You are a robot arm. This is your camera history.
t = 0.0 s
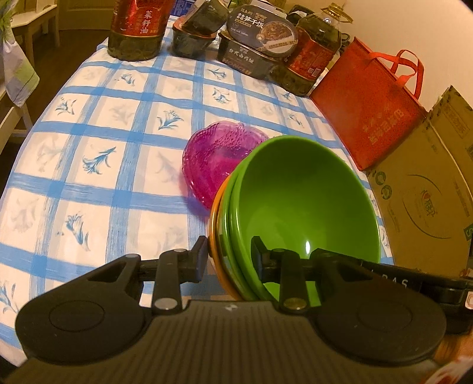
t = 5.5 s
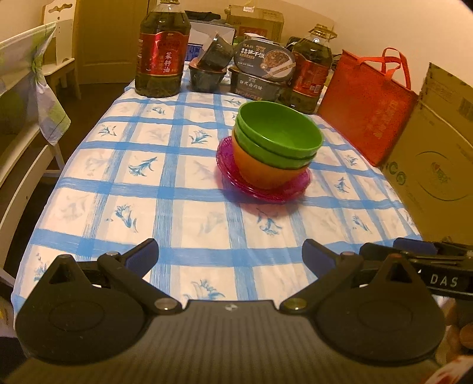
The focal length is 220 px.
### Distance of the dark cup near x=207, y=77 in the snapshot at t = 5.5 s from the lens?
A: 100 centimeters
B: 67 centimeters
B

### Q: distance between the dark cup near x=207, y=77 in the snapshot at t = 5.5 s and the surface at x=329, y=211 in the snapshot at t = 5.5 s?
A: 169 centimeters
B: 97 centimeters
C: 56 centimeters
C

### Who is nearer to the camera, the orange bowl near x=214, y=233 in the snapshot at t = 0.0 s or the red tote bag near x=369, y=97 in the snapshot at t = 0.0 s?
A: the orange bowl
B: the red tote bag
A

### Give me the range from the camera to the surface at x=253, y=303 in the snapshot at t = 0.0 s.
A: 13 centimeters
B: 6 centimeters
B

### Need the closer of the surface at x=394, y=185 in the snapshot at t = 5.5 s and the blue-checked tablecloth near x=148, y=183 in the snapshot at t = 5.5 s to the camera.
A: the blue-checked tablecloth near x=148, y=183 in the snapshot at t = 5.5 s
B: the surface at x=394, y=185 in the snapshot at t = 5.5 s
A

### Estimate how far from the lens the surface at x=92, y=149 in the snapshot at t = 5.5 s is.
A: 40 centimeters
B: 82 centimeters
A

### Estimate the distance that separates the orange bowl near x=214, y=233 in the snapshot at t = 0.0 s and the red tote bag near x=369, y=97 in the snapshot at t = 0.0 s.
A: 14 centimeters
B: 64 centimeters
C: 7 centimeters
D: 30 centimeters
B

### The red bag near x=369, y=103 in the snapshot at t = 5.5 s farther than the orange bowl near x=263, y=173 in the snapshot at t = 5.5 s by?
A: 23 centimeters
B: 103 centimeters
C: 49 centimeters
A

